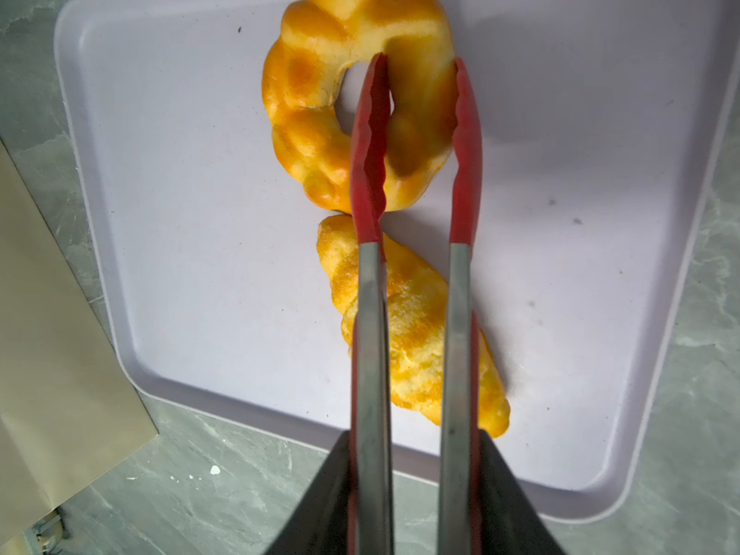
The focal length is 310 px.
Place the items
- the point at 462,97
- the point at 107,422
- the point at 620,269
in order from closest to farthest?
1. the point at 462,97
2. the point at 620,269
3. the point at 107,422

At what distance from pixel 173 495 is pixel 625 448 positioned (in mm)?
401

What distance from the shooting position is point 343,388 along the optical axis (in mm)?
223

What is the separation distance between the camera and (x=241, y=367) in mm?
258

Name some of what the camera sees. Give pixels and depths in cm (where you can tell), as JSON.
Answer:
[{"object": "ring doughnut", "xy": [302, 138]}, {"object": "tray", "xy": [187, 239], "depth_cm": 24.6}]

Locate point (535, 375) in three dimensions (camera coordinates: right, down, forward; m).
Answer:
(0.094, 0.052, 0.166)

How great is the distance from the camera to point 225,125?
0.681 ft

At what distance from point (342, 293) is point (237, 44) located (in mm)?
152

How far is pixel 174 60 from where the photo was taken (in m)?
0.212

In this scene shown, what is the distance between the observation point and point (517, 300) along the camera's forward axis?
0.525 feet

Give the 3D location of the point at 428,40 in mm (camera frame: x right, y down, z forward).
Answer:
(24, -90, 121)

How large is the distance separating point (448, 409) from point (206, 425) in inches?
11.37

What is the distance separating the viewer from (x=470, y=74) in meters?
0.143

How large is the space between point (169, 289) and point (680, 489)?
0.357 meters

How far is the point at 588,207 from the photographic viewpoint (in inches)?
5.37

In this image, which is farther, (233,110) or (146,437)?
(146,437)

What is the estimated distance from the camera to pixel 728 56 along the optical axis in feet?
0.338

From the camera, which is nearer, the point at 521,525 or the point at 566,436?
the point at 521,525
